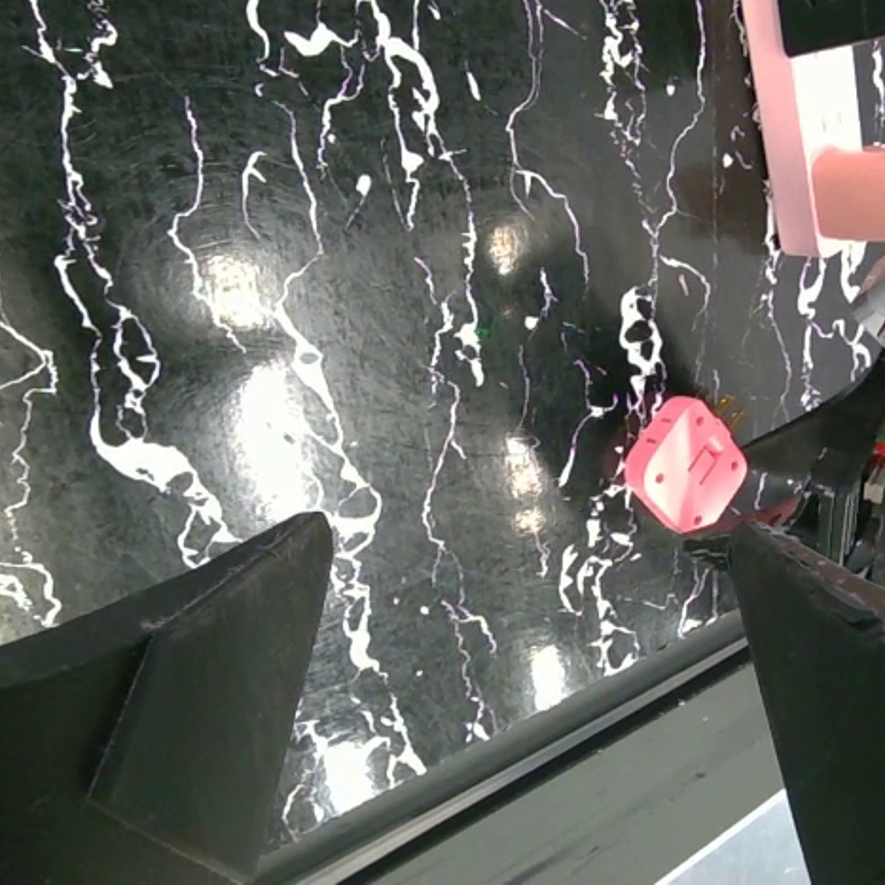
- From the gripper's fingertips, is the pink strip at most 100 millimetres away in a straight line? True or false?
- false
- right or left: the black plug position relative to gripper in the photo?
- right
- Measured from the pale block at pixel (x=872, y=190), is the black plug up or down in the camera frame?
- up
- fingertips past the black plug after moving the gripper 100 millimetres forward? True or false?
- false
